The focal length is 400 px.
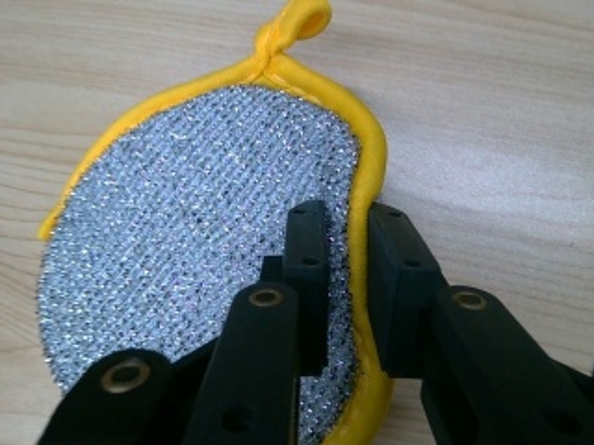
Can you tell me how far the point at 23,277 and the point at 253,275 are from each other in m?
0.104

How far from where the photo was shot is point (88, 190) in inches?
4.58

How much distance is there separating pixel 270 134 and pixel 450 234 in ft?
0.209

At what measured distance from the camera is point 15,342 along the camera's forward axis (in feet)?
0.483

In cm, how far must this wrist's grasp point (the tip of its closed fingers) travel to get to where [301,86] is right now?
5.0

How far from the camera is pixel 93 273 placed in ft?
0.355

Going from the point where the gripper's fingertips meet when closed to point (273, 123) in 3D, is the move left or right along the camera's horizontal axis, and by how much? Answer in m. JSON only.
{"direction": "left", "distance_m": 0.019}

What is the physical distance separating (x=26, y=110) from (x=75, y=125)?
2.4 cm

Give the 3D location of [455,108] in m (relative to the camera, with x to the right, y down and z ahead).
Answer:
(0.053, -0.038, 0.132)

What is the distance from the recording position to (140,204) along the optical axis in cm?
11.1

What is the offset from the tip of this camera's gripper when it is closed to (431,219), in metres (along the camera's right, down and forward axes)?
(0.030, -0.007, 0.015)

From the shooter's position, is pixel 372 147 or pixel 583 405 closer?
pixel 583 405

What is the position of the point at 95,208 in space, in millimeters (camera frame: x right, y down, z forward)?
(-56, -4, 114)

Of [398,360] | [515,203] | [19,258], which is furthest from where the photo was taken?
[19,258]

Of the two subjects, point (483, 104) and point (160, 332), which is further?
point (483, 104)

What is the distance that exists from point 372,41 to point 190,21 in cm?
7.2

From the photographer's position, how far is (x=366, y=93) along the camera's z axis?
0.139m

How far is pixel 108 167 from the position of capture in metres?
0.116

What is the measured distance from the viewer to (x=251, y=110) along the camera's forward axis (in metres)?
0.112

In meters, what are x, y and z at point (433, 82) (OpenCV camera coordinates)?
(0.046, -0.048, 0.135)

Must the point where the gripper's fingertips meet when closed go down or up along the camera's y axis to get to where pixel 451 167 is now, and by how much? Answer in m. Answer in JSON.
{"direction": "up", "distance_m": 0.024}

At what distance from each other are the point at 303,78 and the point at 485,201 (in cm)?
6.8

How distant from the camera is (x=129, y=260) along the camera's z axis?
0.107 m

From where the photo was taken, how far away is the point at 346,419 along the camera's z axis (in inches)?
3.53

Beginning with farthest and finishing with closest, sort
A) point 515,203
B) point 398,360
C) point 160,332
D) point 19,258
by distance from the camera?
1. point 19,258
2. point 515,203
3. point 160,332
4. point 398,360
